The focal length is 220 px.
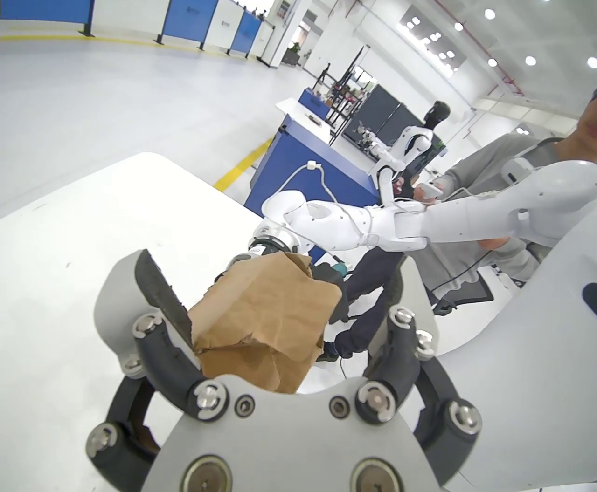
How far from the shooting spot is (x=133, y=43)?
2670 millimetres

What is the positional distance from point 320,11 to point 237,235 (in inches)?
316.08

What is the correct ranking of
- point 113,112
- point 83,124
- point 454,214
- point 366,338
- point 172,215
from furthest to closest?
1. point 113,112
2. point 83,124
3. point 366,338
4. point 172,215
5. point 454,214

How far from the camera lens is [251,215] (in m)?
0.719

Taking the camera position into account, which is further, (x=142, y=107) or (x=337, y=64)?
(x=337, y=64)

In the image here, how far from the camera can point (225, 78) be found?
3.752m

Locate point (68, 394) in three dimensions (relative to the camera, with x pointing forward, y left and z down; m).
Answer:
(0.273, 0.300, 0.193)

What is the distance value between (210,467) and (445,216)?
1.765 feet

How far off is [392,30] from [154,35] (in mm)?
5614

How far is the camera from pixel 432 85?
18.744 ft

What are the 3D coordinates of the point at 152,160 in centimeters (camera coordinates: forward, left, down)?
(63.3, 39.9, -26.5)

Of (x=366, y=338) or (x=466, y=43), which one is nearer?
(x=366, y=338)

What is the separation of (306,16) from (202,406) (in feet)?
27.888

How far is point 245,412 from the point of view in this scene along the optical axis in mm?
62

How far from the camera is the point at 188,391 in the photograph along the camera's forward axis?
67 mm

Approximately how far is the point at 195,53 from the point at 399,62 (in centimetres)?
513.0

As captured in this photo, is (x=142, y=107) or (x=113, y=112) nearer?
(x=113, y=112)

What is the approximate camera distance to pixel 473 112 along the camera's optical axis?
5.797m

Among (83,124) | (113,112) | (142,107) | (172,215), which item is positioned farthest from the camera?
(142,107)

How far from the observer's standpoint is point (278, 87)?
5.495 meters

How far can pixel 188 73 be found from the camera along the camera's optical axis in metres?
2.962

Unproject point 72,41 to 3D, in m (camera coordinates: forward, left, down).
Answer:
(1.966, 2.234, -2.149)

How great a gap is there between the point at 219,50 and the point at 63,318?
6729mm
